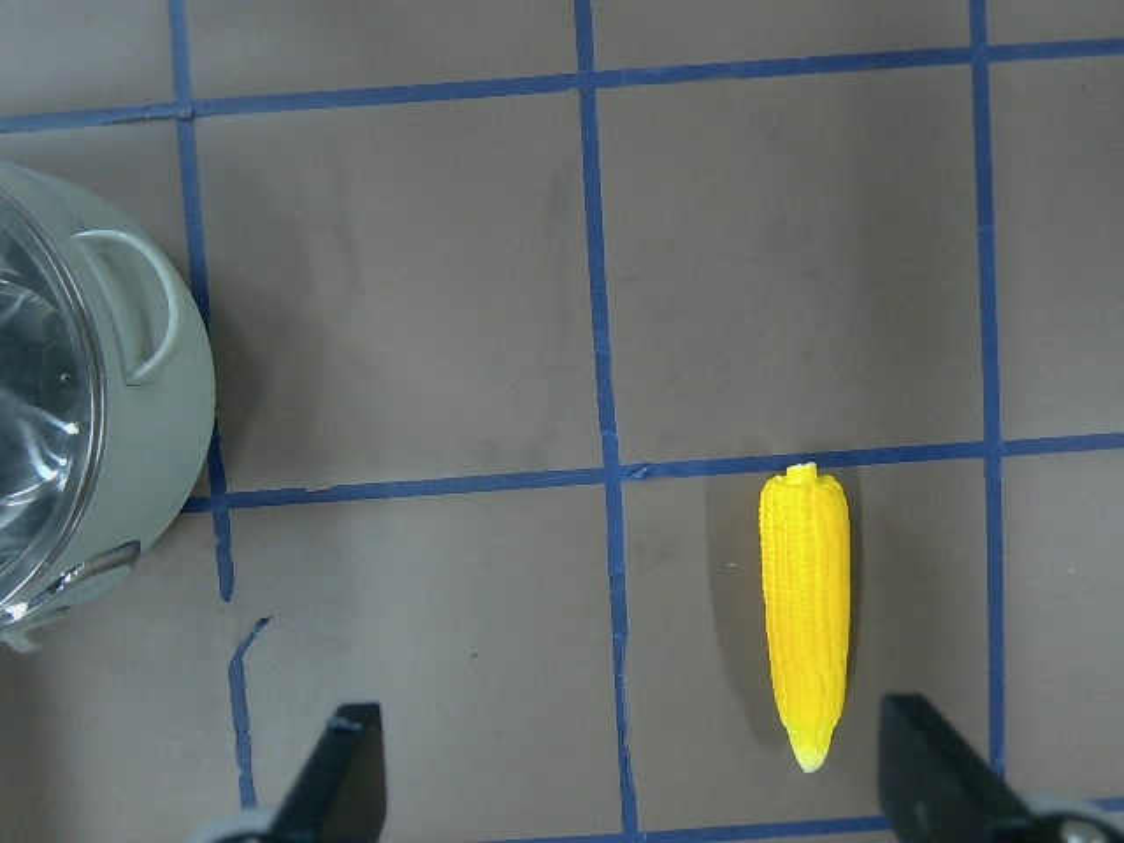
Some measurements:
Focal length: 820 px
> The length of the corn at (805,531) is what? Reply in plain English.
Taking its longest dimension, the corn at (805,531) measures about 184 mm.
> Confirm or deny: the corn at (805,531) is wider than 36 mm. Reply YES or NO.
YES.
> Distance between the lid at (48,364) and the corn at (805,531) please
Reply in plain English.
Going straight from the lid at (48,364) to the corn at (805,531) covers 437 mm.
